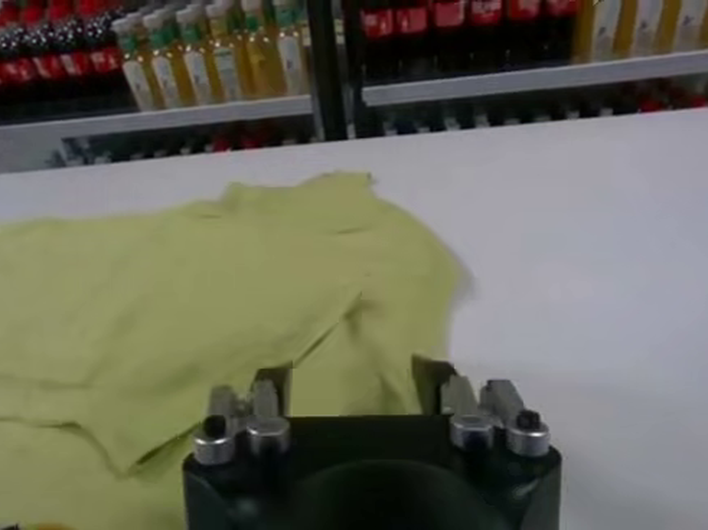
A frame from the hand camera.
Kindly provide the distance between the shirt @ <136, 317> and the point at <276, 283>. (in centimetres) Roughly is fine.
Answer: About 10 centimetres, straight-line.
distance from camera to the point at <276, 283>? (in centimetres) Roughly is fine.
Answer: Roughly 35 centimetres.
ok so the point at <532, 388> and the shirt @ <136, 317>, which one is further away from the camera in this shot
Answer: The shirt @ <136, 317> sits farther back.
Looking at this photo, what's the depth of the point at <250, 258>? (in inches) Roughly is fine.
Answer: Looks like 15 inches.
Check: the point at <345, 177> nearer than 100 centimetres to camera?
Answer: yes
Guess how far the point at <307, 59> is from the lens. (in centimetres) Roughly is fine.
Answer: The point at <307, 59> sits about 94 centimetres away.
